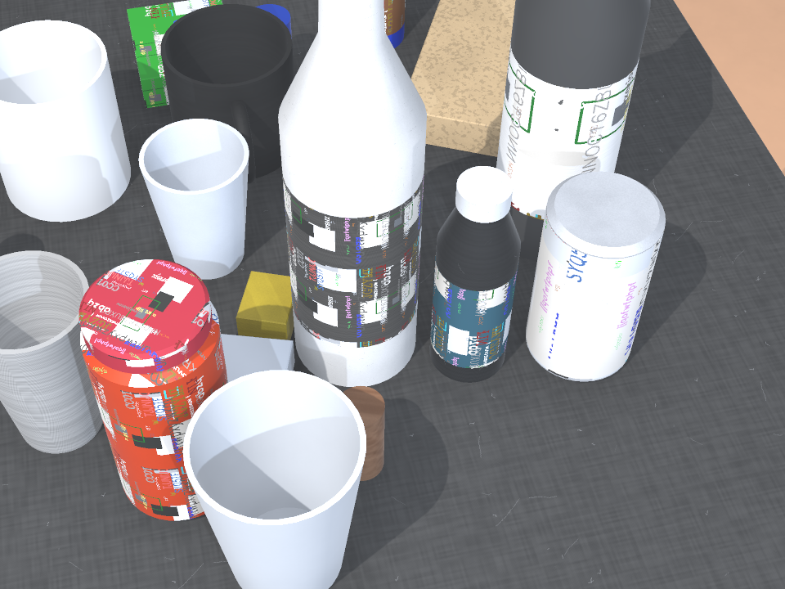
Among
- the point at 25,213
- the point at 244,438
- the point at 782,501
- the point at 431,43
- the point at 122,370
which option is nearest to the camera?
the point at 122,370

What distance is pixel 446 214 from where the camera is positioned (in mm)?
825

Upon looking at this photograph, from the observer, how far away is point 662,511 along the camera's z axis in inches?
26.75

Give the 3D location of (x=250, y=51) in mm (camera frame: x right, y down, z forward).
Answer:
(-102, -174, 860)

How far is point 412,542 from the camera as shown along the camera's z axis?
2.180 ft

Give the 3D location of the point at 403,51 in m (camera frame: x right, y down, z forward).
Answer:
(0.009, -0.190, 0.937)

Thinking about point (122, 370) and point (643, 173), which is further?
point (643, 173)

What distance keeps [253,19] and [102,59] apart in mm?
120

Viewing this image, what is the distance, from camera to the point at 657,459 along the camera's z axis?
0.702 metres

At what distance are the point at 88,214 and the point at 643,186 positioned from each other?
377 millimetres

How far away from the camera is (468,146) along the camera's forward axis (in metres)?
0.861

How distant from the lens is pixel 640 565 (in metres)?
0.658

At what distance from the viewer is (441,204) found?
0.832m

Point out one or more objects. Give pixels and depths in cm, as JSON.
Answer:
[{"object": "block", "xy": [266, 307], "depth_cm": 73.9}, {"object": "can", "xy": [593, 274], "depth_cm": 65.6}]

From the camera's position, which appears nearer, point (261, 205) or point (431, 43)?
point (261, 205)

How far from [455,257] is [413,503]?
14.3 centimetres

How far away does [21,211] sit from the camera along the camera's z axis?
2.691 feet

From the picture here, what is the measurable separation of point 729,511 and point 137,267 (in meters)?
0.357
